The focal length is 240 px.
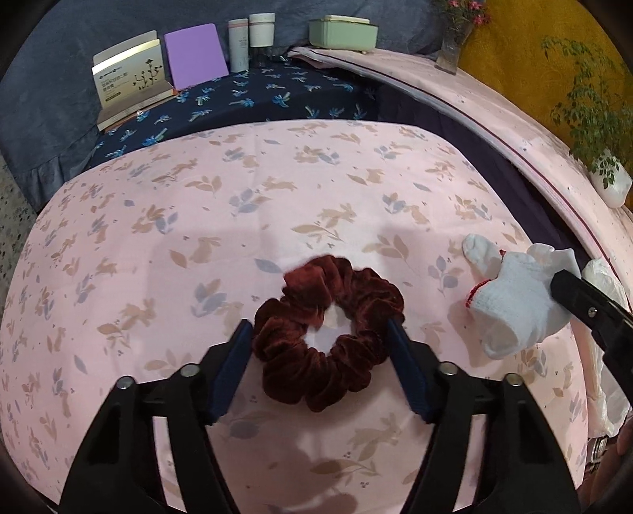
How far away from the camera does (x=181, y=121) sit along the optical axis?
351 millimetres

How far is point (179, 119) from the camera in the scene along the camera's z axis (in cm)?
36.0

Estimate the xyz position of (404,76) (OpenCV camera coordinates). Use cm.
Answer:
(18.7, -38.5, 39.0)

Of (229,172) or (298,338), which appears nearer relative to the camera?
(298,338)

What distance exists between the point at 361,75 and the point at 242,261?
56.8 centimetres

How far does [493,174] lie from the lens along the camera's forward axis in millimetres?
432

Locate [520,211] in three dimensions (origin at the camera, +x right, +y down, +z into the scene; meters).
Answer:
(0.467, -0.104, 0.408)

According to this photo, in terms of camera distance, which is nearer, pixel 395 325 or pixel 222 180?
pixel 395 325

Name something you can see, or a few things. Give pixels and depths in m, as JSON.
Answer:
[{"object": "red scrunchie", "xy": [328, 332], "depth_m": 0.135}, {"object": "sock", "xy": [510, 305], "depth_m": 0.102}]

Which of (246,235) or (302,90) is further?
(302,90)

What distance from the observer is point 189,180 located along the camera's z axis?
0.200 meters

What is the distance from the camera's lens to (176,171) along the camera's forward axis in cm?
20.8

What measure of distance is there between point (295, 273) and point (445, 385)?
0.093 metres

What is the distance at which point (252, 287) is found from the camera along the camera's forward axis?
14.8cm

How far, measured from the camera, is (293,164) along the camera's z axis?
0.219 meters

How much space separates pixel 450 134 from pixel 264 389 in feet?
2.069

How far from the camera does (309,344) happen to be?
130 mm

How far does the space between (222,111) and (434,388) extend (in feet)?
1.622
